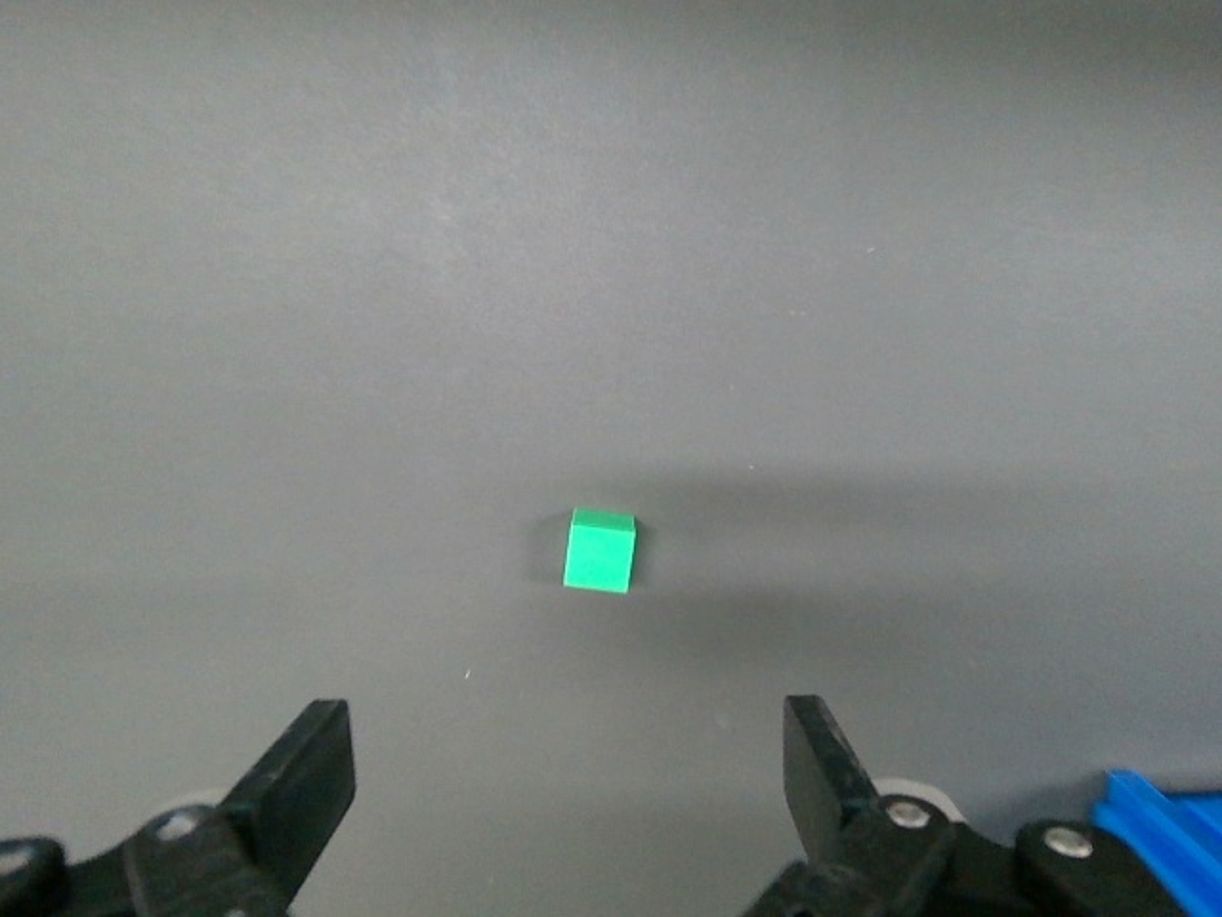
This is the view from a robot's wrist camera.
### Measure the width of the green cube @ (600, 535) from the image. Reply in plain English.
It measures about 3.5 cm.

